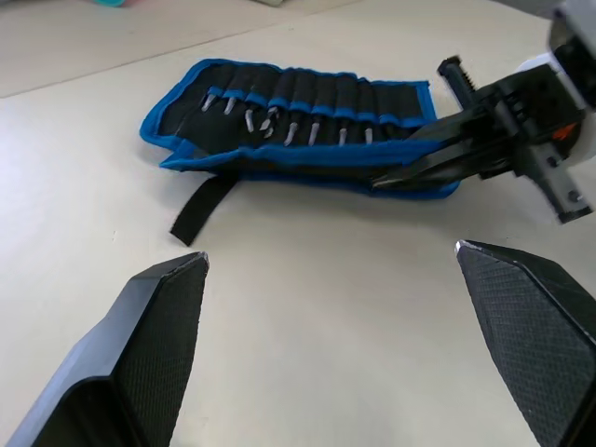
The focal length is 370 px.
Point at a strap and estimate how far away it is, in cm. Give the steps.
Position in the image: (203, 209)
Opposite edges: (192, 195), (212, 210)
Size in the image = √((212 - 192)² + (210 - 195)²) = 25 px
Physical size ≈ 1.5 cm
Distance = focal length · physical size / size in the image = 370 · 1.5 / 25 = 22.2 cm
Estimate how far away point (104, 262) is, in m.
0.174
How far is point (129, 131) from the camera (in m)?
0.245
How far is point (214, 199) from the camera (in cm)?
21.2
